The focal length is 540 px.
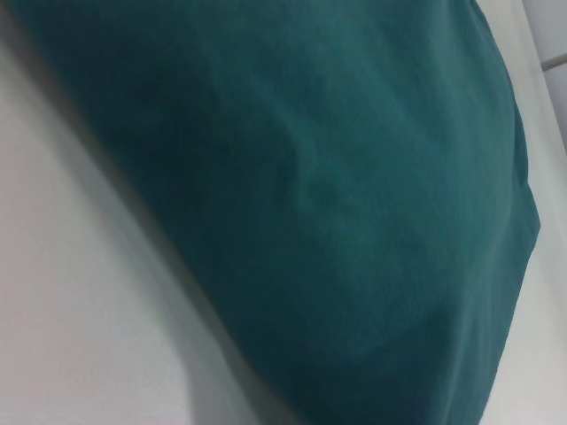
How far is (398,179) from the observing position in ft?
0.534

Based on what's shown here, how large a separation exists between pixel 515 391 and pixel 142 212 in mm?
289

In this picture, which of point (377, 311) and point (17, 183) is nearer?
point (17, 183)

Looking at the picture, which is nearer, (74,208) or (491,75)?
(74,208)

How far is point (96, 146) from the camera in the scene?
153 mm

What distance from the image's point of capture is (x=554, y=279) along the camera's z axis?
18.64 inches

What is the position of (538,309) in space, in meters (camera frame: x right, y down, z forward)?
(0.200, 0.072, 0.419)

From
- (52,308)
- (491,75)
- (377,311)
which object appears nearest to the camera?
(52,308)

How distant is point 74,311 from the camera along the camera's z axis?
0.450ft

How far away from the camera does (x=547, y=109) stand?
0.611 m

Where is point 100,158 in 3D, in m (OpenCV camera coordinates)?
(-0.050, -0.016, 0.153)

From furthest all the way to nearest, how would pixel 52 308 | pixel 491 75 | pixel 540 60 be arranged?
pixel 540 60
pixel 491 75
pixel 52 308

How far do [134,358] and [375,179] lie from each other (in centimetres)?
8.4

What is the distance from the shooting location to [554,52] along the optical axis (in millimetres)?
626

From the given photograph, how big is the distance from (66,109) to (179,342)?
2.87 inches

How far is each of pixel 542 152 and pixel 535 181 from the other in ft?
0.194

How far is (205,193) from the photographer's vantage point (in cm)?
15.4

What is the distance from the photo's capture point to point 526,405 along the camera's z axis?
1.165ft

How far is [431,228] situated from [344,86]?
5.2cm

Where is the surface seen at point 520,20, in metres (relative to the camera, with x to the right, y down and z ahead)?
(0.270, -0.218, 0.606)

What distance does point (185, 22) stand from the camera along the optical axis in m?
0.137
